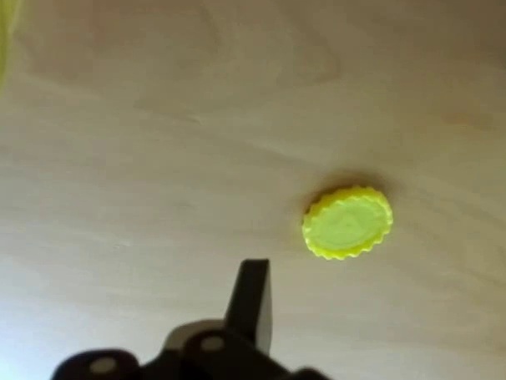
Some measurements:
The small round yellow plastic disc @ x=348, y=223 less wide than 2 cm?
[a] Yes [b] No
=> b
camera to the small round yellow plastic disc @ x=348, y=223 distance pls
[a] 30.9 cm [b] 9.6 cm [c] 20.9 cm [d] 14.1 cm
=> c
